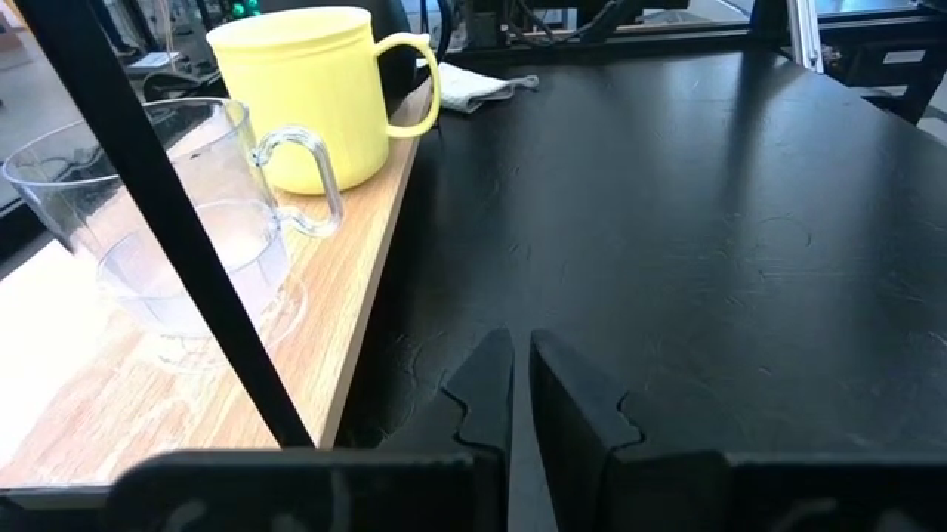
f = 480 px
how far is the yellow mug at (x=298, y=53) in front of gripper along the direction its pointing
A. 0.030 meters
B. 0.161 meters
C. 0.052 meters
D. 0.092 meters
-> B
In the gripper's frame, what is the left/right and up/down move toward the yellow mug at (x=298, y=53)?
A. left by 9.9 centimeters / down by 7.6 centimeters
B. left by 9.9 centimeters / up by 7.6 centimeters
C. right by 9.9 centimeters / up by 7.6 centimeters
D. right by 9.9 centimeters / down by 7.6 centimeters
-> B
